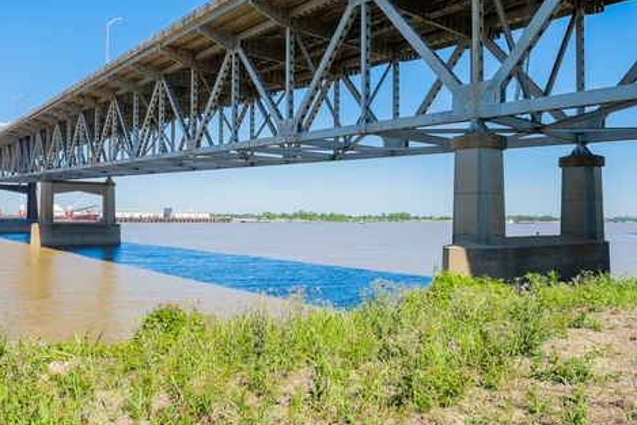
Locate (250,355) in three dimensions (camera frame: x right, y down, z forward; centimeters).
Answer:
(-100, 210, 812)

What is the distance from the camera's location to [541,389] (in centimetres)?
601

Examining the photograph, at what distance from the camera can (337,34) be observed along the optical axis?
2023 centimetres

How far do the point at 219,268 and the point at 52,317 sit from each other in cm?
2000

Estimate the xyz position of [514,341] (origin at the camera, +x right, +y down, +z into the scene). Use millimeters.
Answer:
(2491, 1643, 7087)

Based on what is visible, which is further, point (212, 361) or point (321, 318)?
point (321, 318)

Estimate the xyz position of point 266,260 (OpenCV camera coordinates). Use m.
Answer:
(-4.48, 4.11, 47.61)

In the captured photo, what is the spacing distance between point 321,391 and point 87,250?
195ft

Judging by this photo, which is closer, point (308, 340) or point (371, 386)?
point (371, 386)

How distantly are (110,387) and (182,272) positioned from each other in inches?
1190

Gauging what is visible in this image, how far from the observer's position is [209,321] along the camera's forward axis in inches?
432

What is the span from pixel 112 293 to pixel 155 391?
2118 cm

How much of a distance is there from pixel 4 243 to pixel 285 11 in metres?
60.8

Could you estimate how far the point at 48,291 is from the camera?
2757 cm

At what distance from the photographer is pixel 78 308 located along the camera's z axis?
21841 millimetres

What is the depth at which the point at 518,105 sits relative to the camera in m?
15.1

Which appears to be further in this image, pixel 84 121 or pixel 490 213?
pixel 84 121

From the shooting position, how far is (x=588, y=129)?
19.3 metres

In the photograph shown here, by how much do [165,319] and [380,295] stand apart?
4.54m

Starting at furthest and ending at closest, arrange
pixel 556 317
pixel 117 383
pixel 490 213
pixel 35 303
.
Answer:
pixel 35 303 → pixel 490 213 → pixel 556 317 → pixel 117 383

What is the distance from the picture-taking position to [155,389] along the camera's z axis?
22.4 feet

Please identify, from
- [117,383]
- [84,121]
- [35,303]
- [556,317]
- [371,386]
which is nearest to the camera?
[371,386]

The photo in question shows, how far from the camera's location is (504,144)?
16.6 metres
